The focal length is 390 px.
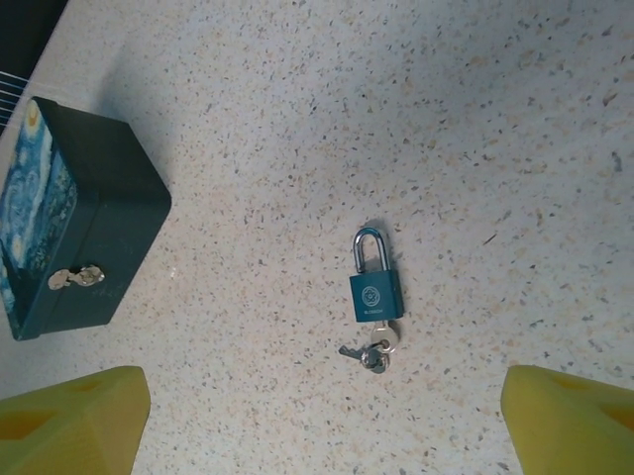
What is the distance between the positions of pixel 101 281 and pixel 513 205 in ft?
1.054

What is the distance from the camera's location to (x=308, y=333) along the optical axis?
0.230m

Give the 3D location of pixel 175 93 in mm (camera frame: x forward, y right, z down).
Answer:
(319, -118, -123)

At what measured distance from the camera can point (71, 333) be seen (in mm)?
437

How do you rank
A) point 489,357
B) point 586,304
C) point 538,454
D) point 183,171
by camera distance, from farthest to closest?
1. point 183,171
2. point 489,357
3. point 586,304
4. point 538,454

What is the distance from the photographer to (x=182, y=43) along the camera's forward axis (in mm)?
315

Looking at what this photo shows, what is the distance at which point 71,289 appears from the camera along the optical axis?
0.317m

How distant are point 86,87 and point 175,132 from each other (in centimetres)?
19.2

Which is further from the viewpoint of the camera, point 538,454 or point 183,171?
point 183,171

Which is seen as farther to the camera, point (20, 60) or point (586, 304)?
point (20, 60)

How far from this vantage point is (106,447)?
77mm

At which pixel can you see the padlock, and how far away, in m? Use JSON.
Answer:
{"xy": [376, 294], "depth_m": 0.192}

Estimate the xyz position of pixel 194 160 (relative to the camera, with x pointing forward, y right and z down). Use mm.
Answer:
(302, -97, -63)

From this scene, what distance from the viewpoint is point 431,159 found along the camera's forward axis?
0.187 meters

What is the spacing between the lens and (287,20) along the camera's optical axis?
9.65 inches

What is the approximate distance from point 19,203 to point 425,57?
0.339 m

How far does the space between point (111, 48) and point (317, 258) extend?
0.338 m

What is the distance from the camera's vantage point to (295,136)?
0.239 m
